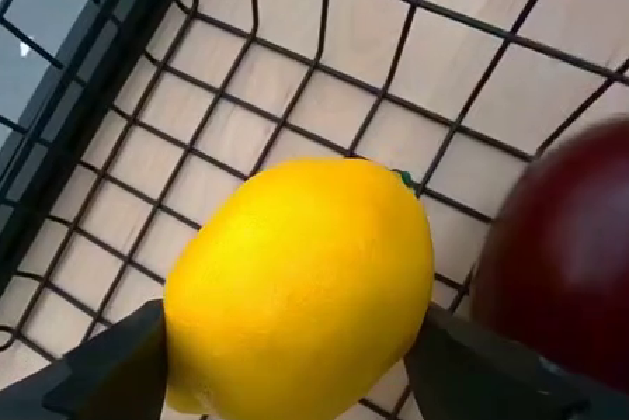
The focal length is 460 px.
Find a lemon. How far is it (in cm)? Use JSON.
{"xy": [295, 295], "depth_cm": 7.8}
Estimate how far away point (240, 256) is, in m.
0.08
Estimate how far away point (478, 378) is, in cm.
7.6
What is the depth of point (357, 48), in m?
0.17
